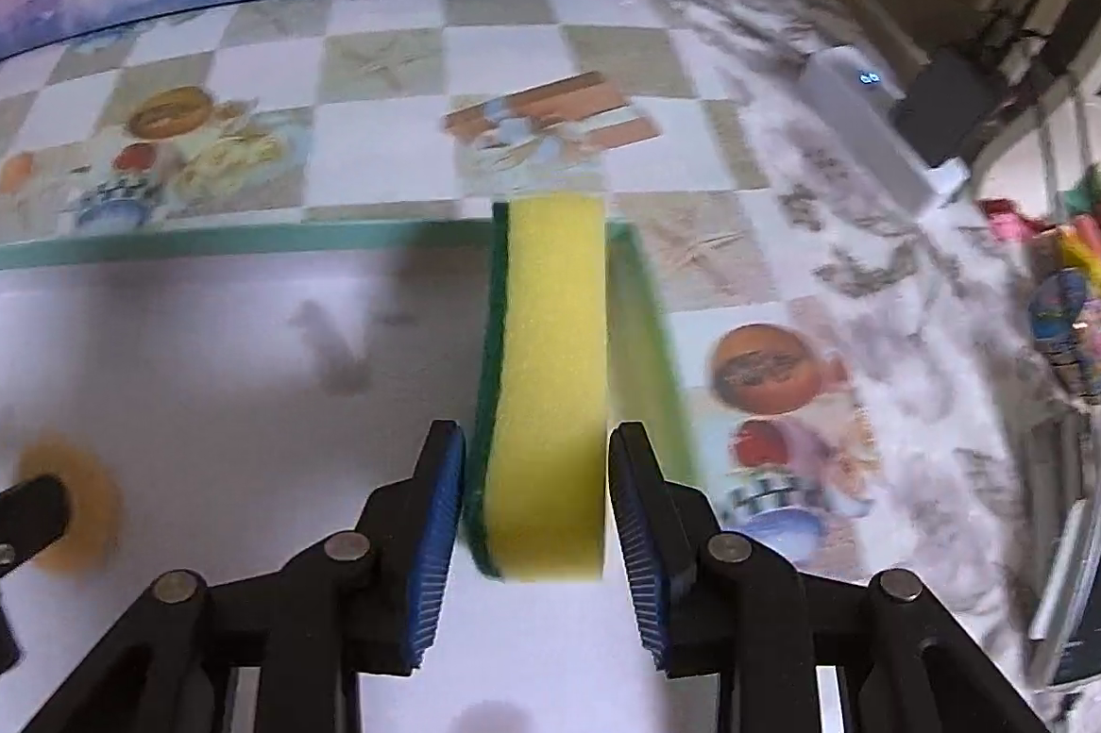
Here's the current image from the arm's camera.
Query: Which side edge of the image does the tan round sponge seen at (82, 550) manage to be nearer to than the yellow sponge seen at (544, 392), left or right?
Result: Left
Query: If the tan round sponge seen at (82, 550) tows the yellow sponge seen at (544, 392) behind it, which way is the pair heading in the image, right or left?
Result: Left
